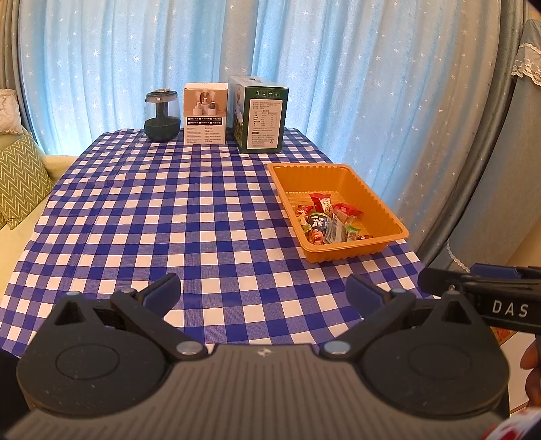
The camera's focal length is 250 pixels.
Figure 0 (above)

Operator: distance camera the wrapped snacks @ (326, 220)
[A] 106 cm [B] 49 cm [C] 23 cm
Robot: [B] 49 cm
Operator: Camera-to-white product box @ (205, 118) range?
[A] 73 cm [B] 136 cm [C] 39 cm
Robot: [A] 73 cm
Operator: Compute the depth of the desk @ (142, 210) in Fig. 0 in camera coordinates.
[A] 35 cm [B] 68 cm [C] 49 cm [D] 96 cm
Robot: [C] 49 cm
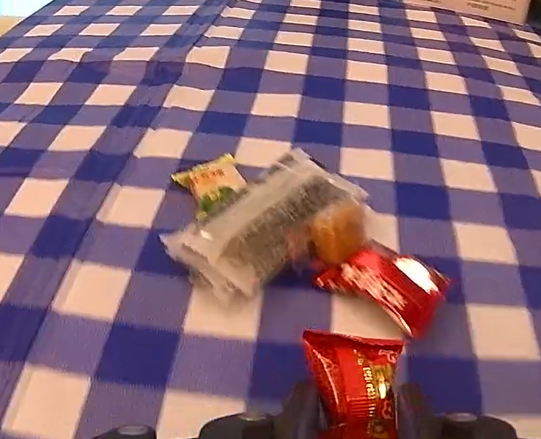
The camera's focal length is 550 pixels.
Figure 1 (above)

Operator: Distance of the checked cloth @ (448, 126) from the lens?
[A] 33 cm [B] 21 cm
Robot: [A] 33 cm
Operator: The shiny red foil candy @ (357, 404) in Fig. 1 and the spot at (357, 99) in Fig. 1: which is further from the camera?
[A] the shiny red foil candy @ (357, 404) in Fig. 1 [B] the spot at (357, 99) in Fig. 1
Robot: [B] the spot at (357, 99) in Fig. 1
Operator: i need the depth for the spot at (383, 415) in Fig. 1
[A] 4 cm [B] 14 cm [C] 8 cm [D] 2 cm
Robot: [B] 14 cm
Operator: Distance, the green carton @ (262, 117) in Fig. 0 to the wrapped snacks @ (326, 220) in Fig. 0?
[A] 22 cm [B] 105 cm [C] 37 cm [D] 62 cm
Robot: [C] 37 cm
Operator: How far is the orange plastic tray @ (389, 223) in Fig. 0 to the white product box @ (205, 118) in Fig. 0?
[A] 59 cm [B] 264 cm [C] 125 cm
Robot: [A] 59 cm
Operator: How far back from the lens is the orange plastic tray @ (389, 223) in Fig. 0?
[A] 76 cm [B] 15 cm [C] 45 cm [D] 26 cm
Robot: [C] 45 cm
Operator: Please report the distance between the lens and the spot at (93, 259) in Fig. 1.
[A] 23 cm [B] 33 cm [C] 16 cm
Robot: [A] 23 cm
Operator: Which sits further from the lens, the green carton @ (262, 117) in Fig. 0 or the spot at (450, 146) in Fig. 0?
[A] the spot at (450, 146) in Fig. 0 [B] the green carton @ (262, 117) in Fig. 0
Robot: [A] the spot at (450, 146) in Fig. 0
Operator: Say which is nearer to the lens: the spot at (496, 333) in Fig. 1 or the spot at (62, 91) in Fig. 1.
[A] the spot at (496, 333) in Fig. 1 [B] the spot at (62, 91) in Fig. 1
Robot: [A] the spot at (496, 333) in Fig. 1
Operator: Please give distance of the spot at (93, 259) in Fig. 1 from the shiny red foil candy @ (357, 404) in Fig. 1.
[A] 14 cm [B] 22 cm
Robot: [A] 14 cm
